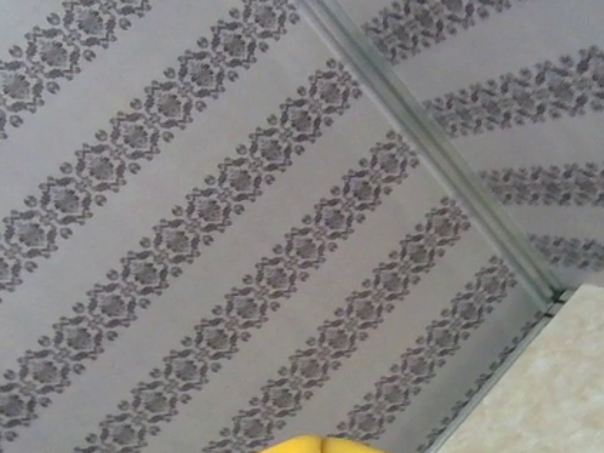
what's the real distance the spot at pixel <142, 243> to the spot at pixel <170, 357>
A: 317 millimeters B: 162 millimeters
B: 162 millimeters
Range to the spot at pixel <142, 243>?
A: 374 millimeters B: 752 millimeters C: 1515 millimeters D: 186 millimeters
B: 752 millimeters
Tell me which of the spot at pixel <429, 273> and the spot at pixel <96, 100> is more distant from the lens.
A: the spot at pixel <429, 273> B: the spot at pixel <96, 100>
A: the spot at pixel <429, 273>
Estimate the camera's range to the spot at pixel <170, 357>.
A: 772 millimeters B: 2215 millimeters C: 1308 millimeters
A: 772 millimeters
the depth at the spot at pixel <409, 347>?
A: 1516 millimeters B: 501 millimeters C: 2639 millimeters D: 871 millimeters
D: 871 millimeters
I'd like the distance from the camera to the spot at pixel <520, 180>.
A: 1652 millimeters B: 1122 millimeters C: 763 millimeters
C: 763 millimeters
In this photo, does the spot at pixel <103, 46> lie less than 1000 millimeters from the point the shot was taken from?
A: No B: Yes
B: Yes
